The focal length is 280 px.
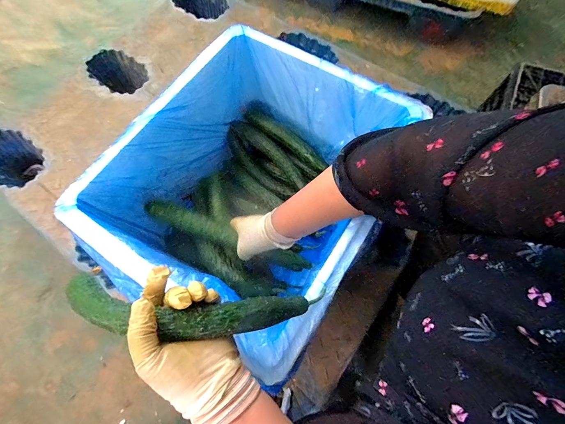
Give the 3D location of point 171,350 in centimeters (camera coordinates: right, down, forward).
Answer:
(-9.9, 12.2, 24.4)

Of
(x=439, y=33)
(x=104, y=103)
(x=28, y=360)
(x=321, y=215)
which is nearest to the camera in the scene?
(x=321, y=215)

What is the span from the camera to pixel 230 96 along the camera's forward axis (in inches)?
23.33

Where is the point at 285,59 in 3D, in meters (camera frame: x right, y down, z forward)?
(0.006, -0.275, 0.498)

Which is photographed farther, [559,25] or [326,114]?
[559,25]

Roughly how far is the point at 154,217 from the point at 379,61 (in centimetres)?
105.4

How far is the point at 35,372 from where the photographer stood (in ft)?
2.401

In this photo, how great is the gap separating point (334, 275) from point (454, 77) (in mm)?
1144

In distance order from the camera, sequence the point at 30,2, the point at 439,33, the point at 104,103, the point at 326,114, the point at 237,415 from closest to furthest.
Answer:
the point at 237,415, the point at 326,114, the point at 104,103, the point at 439,33, the point at 30,2

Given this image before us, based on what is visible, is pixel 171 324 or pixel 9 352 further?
pixel 9 352

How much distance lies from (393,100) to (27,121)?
1.061 metres

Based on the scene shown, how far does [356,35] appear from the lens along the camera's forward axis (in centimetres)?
116.3

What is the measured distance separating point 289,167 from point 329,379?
1.487 feet

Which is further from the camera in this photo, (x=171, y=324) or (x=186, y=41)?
(x=186, y=41)

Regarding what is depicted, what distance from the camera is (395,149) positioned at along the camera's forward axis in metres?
0.270

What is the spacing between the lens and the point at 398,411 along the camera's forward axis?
8.97 inches

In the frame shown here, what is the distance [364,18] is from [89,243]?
127.1 centimetres

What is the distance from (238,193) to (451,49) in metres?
1.057

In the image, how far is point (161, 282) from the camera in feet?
0.907

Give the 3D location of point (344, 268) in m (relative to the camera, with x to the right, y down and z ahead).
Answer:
(0.081, 0.074, 0.359)

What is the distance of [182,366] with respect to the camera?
238 mm

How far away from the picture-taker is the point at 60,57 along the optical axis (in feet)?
3.757

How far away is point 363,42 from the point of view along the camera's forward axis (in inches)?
45.04
